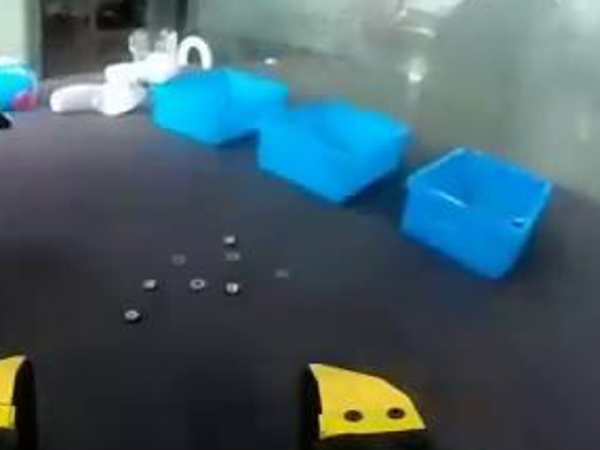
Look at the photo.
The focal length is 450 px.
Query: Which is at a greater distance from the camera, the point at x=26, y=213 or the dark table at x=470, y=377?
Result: the point at x=26, y=213
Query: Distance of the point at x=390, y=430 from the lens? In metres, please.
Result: ~0.085 meters
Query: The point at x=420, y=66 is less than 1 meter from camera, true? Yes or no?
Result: yes
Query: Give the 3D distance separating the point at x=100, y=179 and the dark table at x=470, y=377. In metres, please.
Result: ~0.366 meters
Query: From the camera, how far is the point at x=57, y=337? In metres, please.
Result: ~0.233 meters
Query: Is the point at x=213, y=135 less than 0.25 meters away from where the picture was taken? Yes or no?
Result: no
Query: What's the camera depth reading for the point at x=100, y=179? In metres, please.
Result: ~0.401 meters
